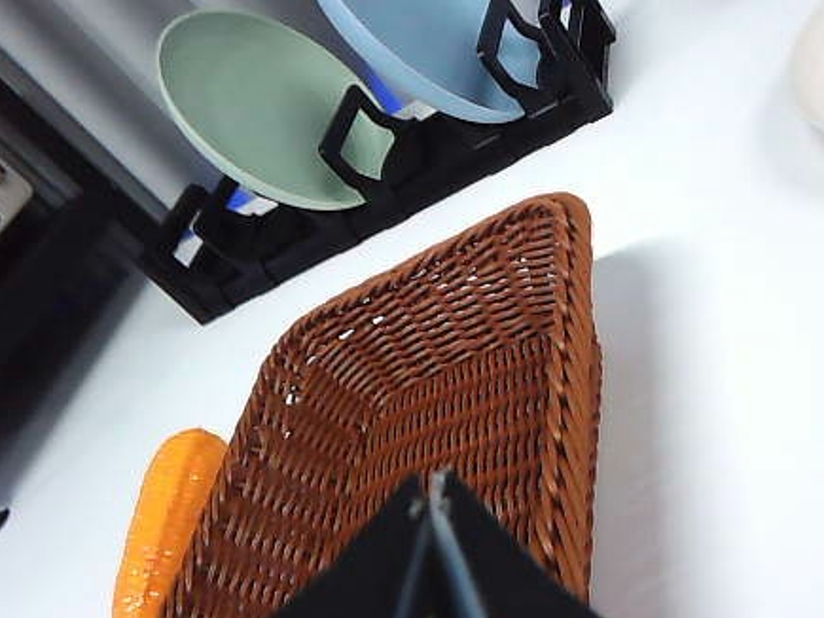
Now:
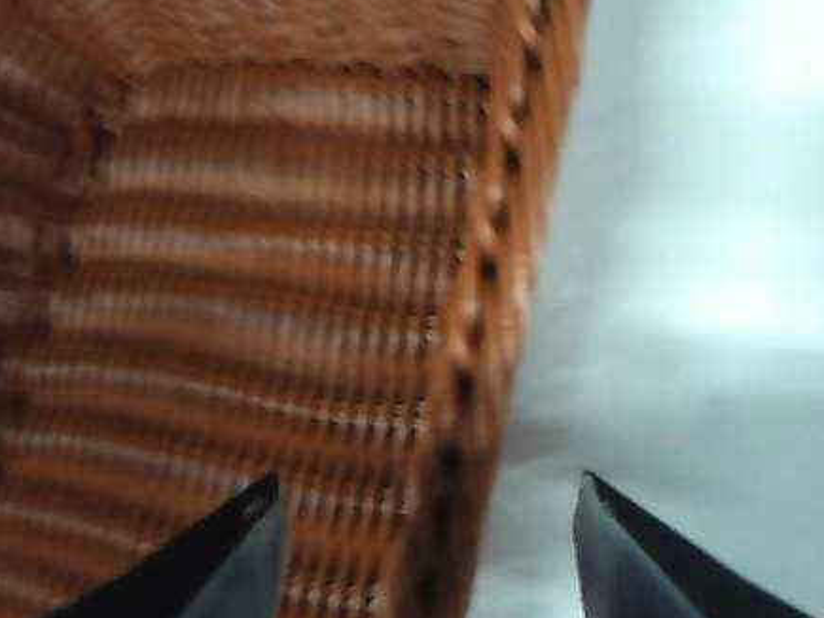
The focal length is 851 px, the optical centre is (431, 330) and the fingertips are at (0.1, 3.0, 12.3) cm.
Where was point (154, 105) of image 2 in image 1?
[389, 412]
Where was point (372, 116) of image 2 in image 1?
[509, 368]
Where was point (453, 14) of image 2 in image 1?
[536, 296]
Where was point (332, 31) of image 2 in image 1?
[482, 334]
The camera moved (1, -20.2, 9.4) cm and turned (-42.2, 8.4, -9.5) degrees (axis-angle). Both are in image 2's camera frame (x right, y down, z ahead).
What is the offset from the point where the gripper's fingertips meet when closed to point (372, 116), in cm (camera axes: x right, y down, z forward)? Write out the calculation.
In image 1: (509, 368)
Lens distortion: small
Corrected for the turn = (509, 368) rotated by (42.2, -8.4, 9.5) degrees = (438, -365)
Shift in y = -365 - 116 = -481 px
Pixels from centre = -365 - 330 = -695 px
Depth = (focal length * move down - pixels from centre * move ahead) / shift = (851 * (-20.2) - (-695) * 9.4) / (-481) = (-17190.2 - (-6533)) / (-481) = -10657.2 / (-481) = 22.2 cm
Right of the camera = (x - centre x) * depth / focal length = (372 - 431) * 22.2 / 851 = -1.5 cm
Down from the camera = (y - centre y) * depth / focal length = (116 - 330) * 22.2 / 851 = -5.6 cm
From the fingertips = (right, down, depth) - fingertips = (-1.5, -5.6, 22.2) - (0.1, 3.0, 12.3) = (-1.6, -8.6, 9.9) cm
Would closing now pinch that exact spot? no
